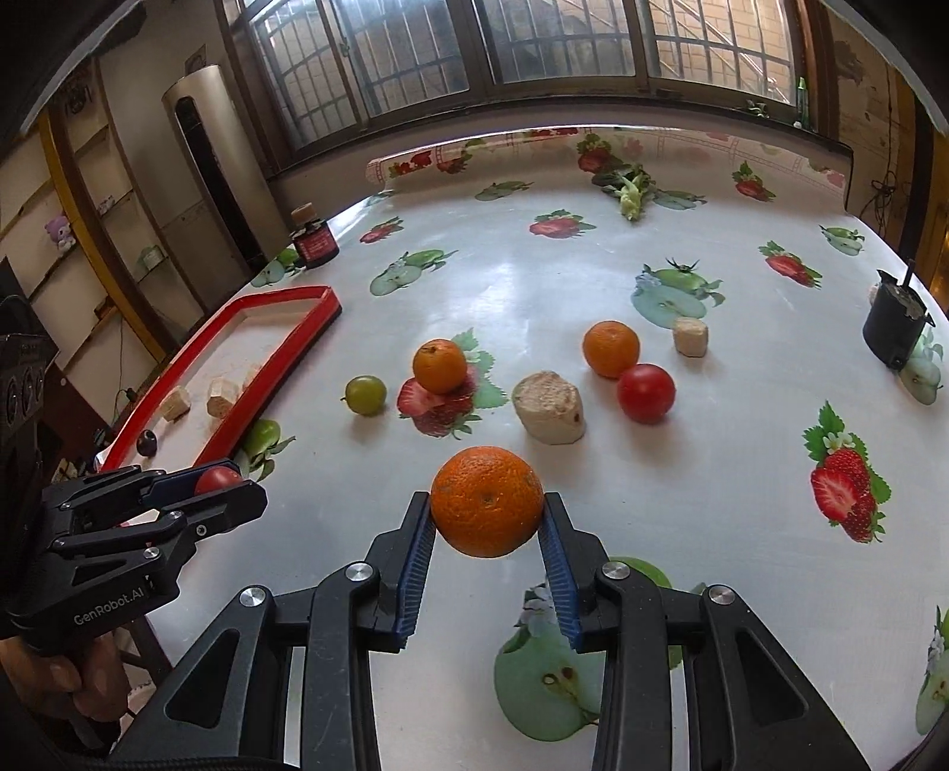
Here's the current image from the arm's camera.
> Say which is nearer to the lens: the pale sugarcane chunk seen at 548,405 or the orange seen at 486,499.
orange
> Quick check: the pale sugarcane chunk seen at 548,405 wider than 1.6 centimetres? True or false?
True
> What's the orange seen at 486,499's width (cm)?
3.3
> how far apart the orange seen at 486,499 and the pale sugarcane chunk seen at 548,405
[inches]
3.6
